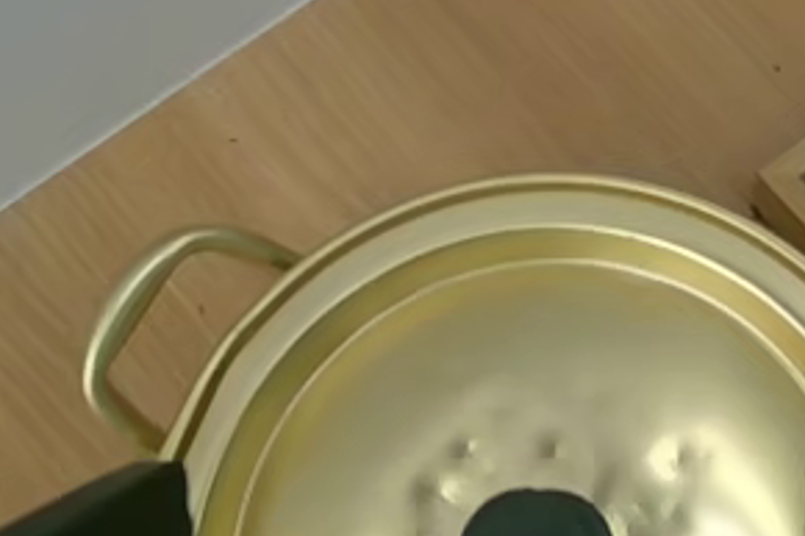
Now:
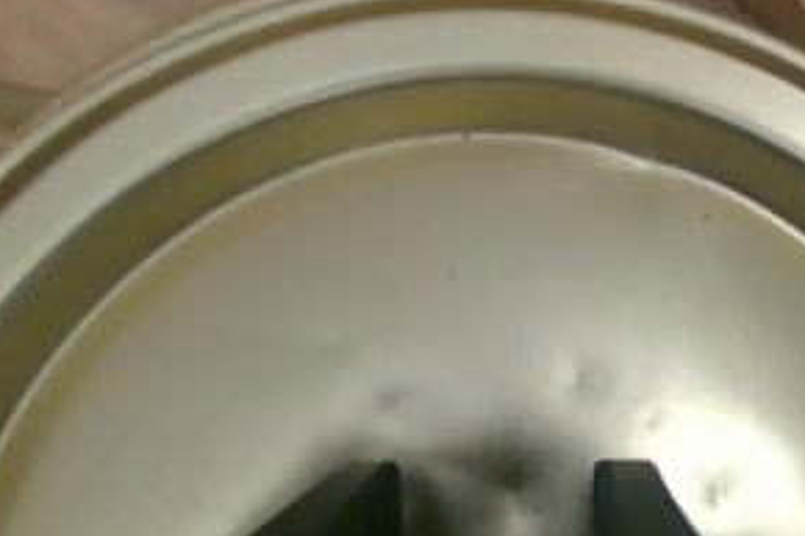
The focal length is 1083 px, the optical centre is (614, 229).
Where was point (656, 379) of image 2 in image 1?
[675, 432]
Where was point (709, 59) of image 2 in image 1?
[710, 238]
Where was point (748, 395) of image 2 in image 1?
[734, 445]
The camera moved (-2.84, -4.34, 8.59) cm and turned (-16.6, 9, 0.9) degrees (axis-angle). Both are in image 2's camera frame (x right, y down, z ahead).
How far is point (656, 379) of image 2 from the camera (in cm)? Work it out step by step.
Same point in image 1: (675, 432)
Lens distortion: small
Without the rotation = (675, 432) rotated by (16.6, -9, -0.9) degrees = (504, 115)
Disparity in y = 115 - 379 = -264 px
Pixels from centre = 115 - 229 = -114 px
Depth = (focal length * move down - pixels from centre * move ahead) / disparity = (1083 * (-4.34) - (-114) * 8.59) / (-264) = (-4700.22 - (-979.26)) / (-264) = -3720.96 / (-264) = 14.1 cm
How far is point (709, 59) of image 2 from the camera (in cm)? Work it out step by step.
Same point in image 1: (710, 238)
Lens distortion: small
Without the rotation = (710, 238) rotated by (16.6, -9, -0.9) degrees = (536, -85)
Disparity in x = 536 - 709 = -173 px
Pixels from centre = 536 - 614 = -78 px
Depth = (focal length * move right - pixels from centre * move ahead) / disparity = (1083 * (-2.84) - (-78) * 8.59) / (-173) = (-3075.72 - (-670.02)) / (-173) = -2405.7 / (-173) = 13.9 cm
